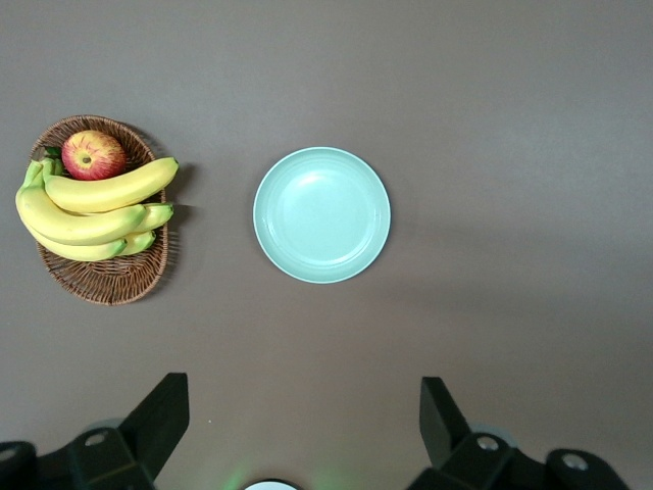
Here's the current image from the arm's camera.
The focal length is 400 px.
<question>If a gripper can open just wide enough to grasp the mint-green plate seen at (320, 203), can it open wide enough to grasp the red-yellow apple?</question>
<answer>Yes.</answer>
<question>If both sat the same distance from one lamp, which of the mint-green plate seen at (320, 203) or the red-yellow apple would cast the larger shadow?</question>
<answer>The mint-green plate.</answer>
